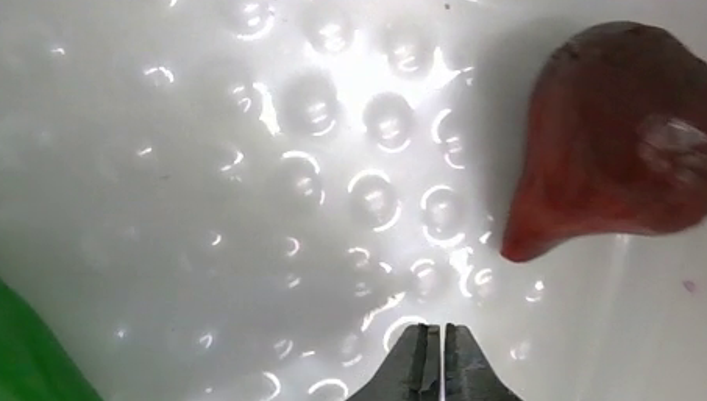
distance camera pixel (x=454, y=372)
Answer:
Approx. 0.109 m
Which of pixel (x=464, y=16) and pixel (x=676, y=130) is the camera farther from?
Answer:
Pixel (x=464, y=16)
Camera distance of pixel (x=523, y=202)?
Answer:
Approx. 0.163 m
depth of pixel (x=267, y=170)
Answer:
Approx. 0.159 m
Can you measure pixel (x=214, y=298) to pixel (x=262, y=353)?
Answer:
Approx. 0.018 m
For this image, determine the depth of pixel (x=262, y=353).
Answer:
Approx. 0.167 m
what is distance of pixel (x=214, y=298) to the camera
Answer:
Approx. 0.161 m
